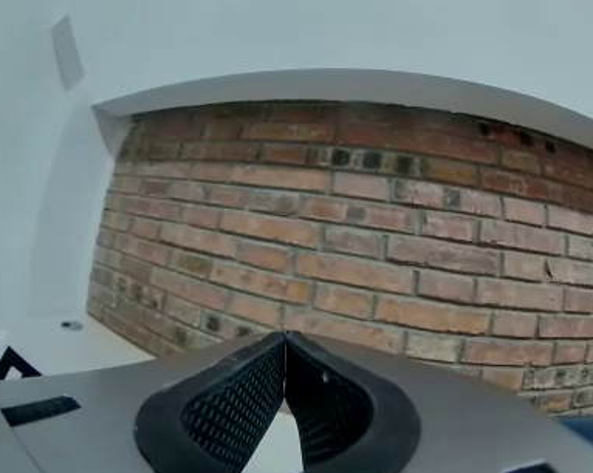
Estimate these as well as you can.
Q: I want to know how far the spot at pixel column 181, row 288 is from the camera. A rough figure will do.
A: approx. 0.52 meters
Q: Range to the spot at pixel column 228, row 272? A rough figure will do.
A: approx. 0.50 meters
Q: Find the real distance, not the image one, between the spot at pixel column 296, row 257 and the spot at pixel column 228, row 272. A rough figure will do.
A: approx. 0.16 meters
